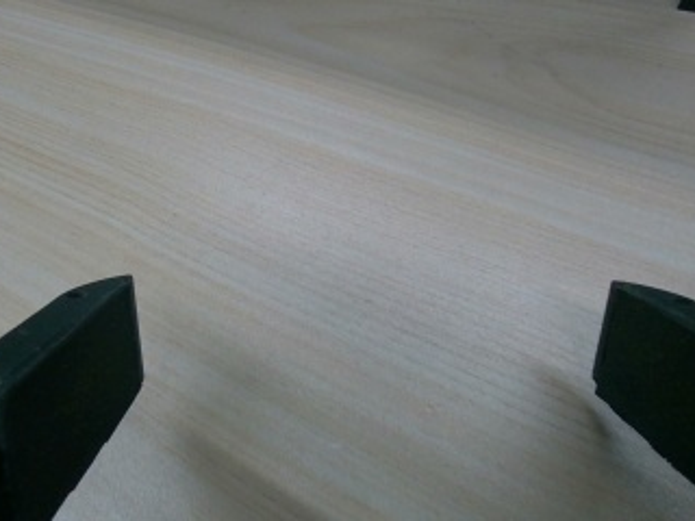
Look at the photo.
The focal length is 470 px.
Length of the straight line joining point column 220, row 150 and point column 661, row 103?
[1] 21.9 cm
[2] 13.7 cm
2

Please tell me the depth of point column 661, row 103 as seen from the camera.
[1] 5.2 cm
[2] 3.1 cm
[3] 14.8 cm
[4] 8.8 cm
3

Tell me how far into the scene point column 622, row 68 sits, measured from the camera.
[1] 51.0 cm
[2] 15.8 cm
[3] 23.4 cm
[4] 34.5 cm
2

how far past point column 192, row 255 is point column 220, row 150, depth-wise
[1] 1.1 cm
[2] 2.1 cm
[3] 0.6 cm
2

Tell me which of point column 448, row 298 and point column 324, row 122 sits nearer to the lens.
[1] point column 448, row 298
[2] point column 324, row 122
1

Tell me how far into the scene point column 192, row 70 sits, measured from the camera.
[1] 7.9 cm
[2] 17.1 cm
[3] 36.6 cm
2

